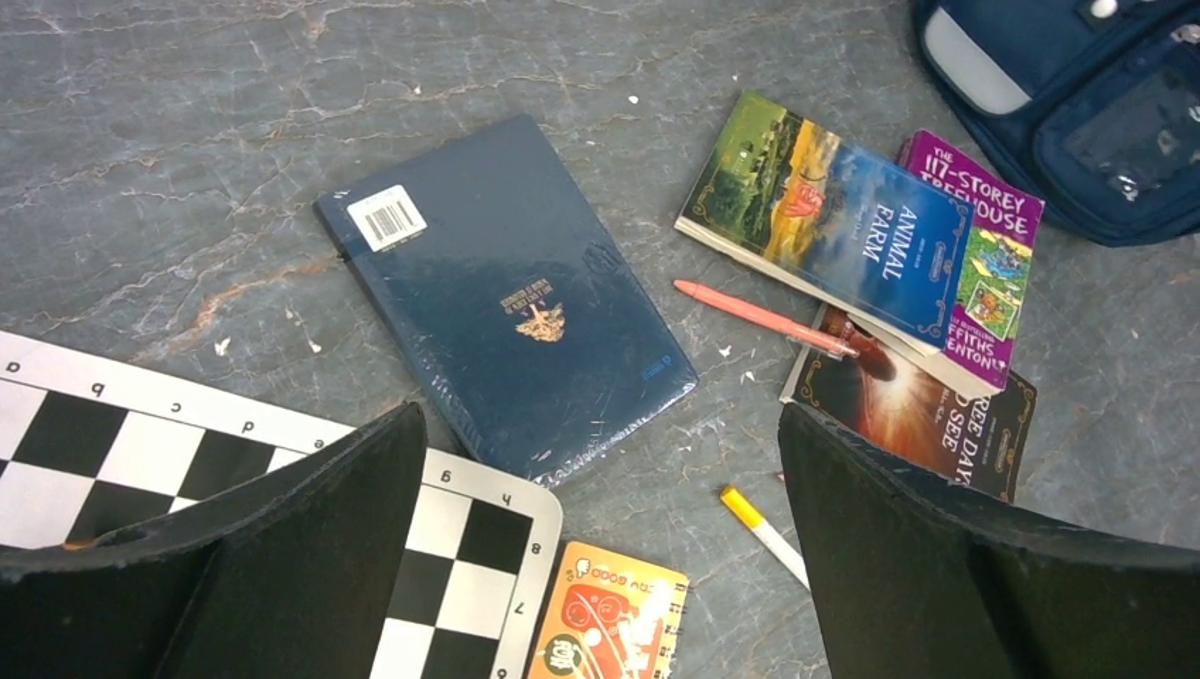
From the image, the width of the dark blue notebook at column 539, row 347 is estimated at six inches.
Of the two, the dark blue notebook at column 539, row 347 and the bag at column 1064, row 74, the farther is the bag.
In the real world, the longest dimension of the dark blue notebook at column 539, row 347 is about eight inches.
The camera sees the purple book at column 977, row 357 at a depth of eighteen inches.
